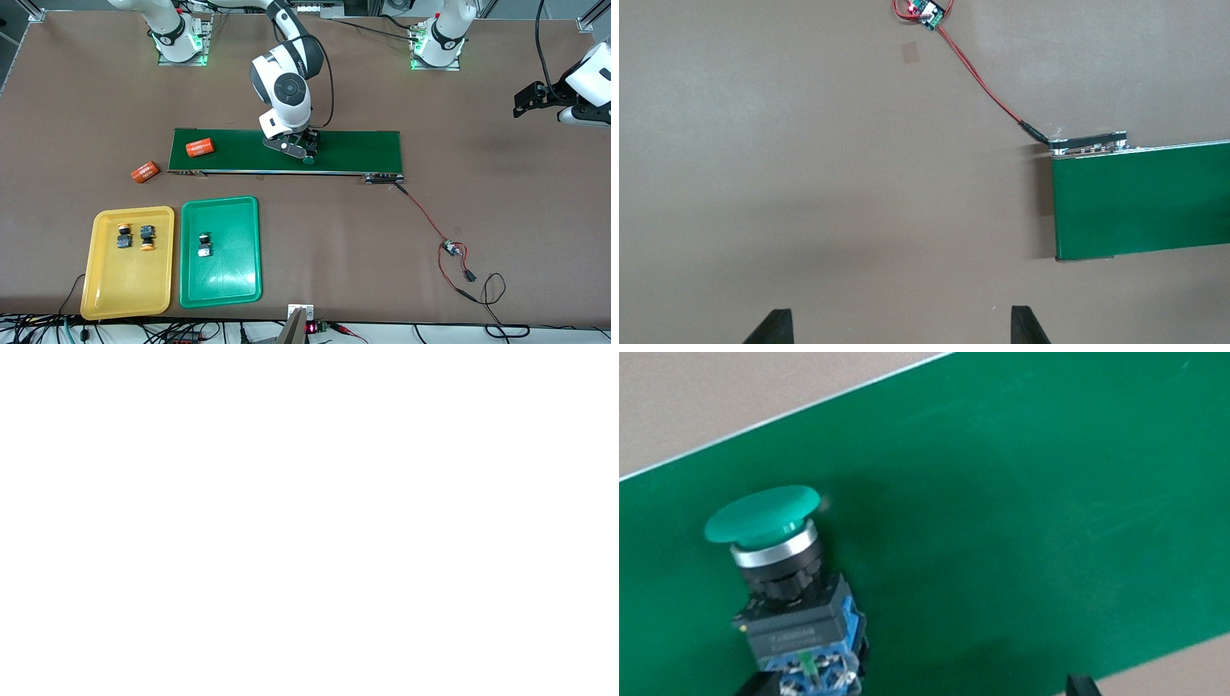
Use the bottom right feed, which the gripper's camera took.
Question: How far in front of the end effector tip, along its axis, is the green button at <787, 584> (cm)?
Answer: Still 1.2 cm.

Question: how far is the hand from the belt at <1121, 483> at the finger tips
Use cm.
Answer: 10.6 cm in a straight line.

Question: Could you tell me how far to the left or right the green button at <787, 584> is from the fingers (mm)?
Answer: Around 50 mm to the left.

